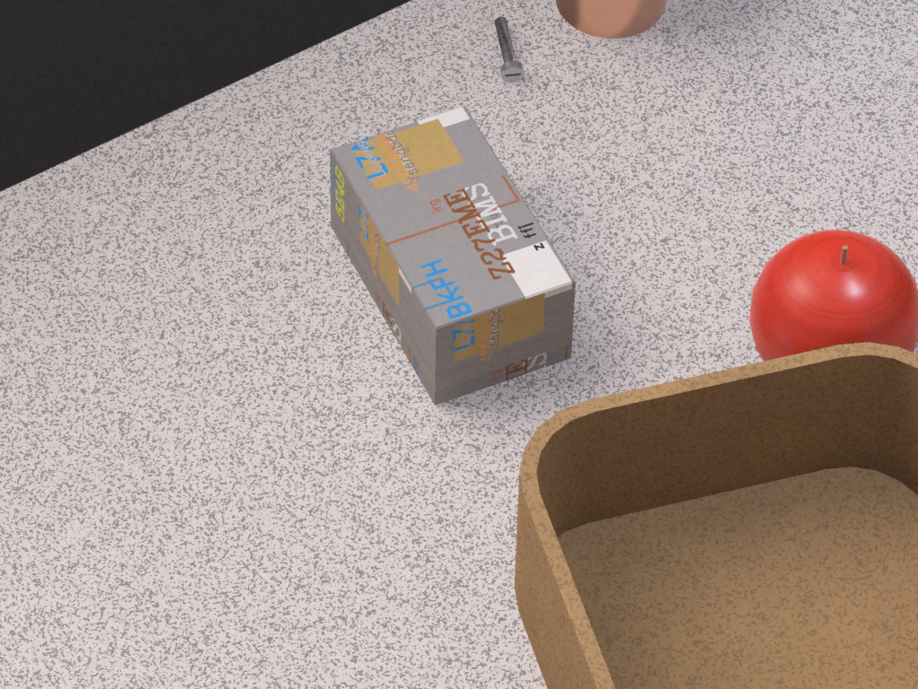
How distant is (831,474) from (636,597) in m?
0.112

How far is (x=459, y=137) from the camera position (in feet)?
5.645

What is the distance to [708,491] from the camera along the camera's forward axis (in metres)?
1.653

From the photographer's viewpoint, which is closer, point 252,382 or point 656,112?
point 252,382

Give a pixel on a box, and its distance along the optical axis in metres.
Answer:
(451, 255), 1.675 metres

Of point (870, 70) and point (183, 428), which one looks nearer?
point (183, 428)

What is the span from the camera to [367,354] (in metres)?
1.708

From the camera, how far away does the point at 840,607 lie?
1617mm

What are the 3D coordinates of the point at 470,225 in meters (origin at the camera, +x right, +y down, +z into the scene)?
(0.005, -0.053, 1.686)

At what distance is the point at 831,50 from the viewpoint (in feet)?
6.022

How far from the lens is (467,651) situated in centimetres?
160.4

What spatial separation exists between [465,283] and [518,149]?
0.144m

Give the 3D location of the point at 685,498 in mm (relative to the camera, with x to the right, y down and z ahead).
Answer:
(99, 67, 1652)

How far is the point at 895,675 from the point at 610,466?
0.150 metres

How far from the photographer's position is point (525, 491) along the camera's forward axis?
1.558 metres

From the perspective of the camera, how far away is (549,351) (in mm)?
1696

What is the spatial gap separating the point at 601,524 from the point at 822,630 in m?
0.108

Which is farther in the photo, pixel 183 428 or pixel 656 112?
pixel 656 112
